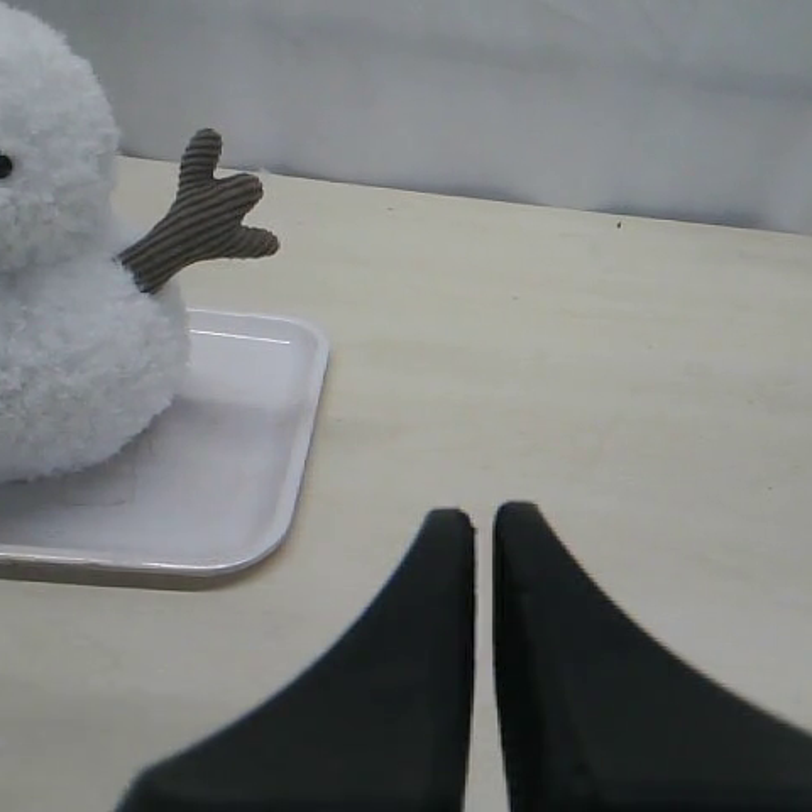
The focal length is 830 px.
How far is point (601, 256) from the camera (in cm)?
64.4
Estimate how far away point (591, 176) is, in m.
0.699
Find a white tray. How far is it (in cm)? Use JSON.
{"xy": [241, 498], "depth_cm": 38.4}
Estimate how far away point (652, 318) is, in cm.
57.5
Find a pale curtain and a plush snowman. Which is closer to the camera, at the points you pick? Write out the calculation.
Pale curtain: pixel (587, 102), depth ≈ 65.9 cm
Plush snowman: pixel (21, 322), depth ≈ 31.2 cm
Compare the depths: 31.2 < 65.9
Answer: plush snowman
